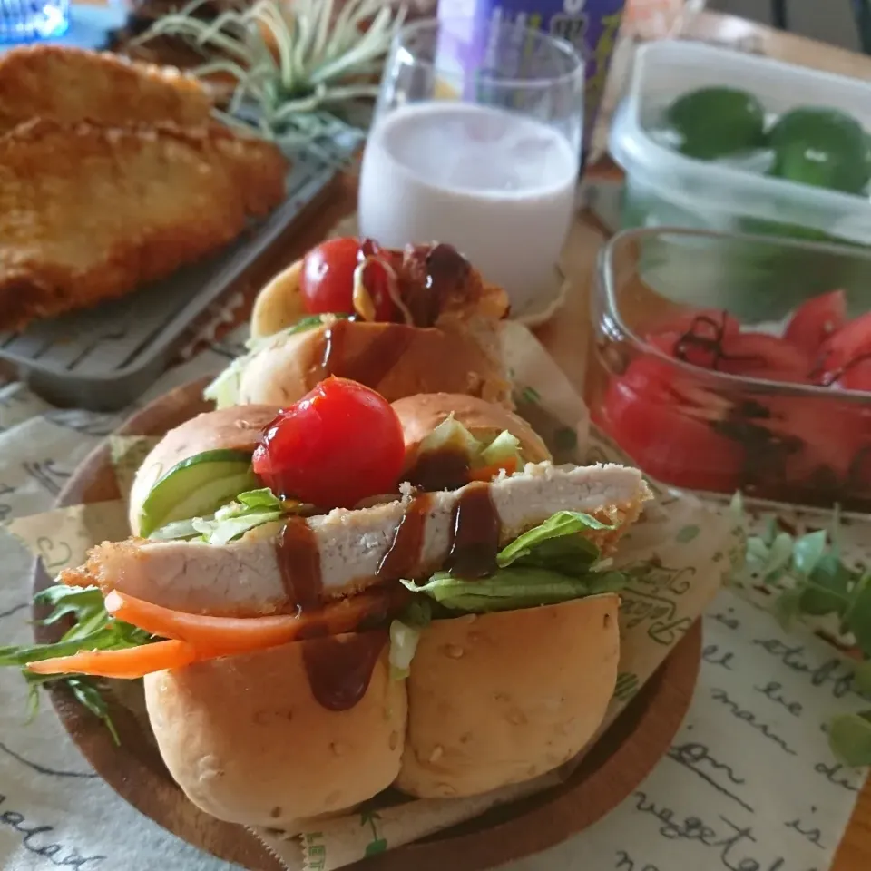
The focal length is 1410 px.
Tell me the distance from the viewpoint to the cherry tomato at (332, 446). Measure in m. 0.293 m.
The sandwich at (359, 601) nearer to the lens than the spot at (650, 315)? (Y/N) Y.
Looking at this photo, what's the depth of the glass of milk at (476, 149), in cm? 46.5 cm.
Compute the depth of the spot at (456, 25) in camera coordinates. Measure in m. 0.487 m.
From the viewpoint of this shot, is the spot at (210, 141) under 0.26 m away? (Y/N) N.
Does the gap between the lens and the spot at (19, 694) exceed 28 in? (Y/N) N.
